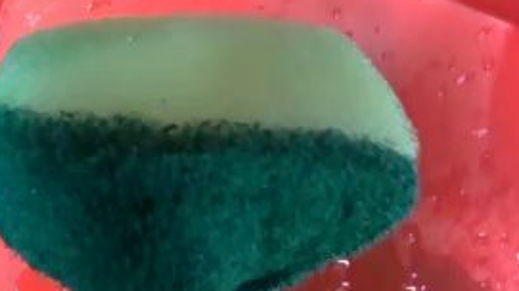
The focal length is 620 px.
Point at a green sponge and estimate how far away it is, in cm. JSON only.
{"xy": [196, 148], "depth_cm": 6.9}
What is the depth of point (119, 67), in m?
0.074
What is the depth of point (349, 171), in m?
0.073
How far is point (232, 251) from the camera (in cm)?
7.3
